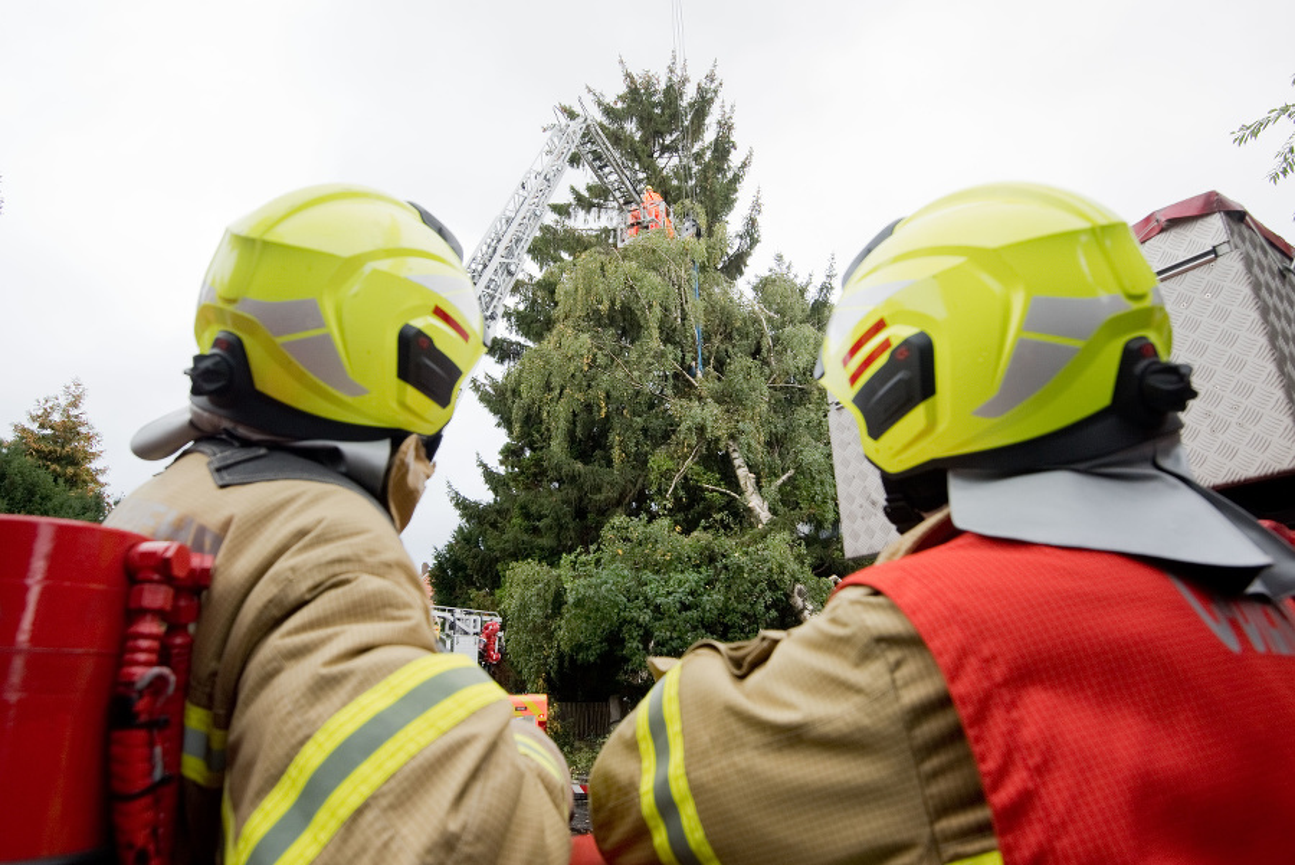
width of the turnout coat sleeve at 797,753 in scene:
16.9 centimetres
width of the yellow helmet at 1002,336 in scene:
23.6 centimetres
